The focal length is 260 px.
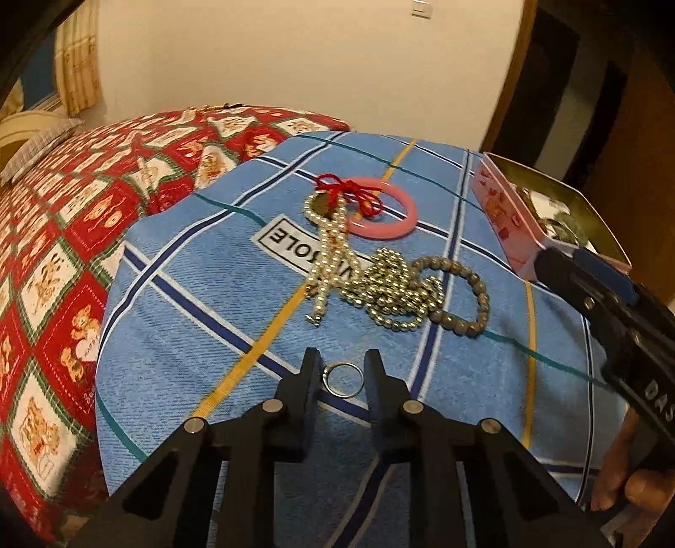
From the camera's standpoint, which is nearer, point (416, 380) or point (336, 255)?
point (416, 380)

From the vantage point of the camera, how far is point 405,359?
5.15 inches

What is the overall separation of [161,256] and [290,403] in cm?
11.5

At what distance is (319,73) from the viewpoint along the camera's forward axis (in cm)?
96.1

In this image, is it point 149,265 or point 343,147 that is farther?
point 343,147

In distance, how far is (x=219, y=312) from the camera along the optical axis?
122 millimetres

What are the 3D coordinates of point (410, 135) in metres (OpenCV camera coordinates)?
(0.357, -0.791, 1.117)

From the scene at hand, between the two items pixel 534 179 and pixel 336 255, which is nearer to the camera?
pixel 336 255

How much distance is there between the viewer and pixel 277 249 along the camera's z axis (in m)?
0.163

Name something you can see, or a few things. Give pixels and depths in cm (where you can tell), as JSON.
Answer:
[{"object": "glossy pink bangle", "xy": [390, 209]}, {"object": "thin metal ring", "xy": [341, 380]}, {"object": "blue checked cloth", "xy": [190, 337], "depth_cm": 11.0}]

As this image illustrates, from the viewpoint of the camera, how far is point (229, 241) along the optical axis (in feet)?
0.493

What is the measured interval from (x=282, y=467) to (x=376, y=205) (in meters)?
0.187

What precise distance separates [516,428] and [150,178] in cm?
37.9

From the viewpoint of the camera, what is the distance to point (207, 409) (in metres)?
0.095

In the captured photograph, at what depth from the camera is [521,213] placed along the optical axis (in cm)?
17.6

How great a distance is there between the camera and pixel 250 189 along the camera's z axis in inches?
7.39

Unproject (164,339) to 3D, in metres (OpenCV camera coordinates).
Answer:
(-0.087, 0.024, 0.106)

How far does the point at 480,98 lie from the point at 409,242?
123.7 cm
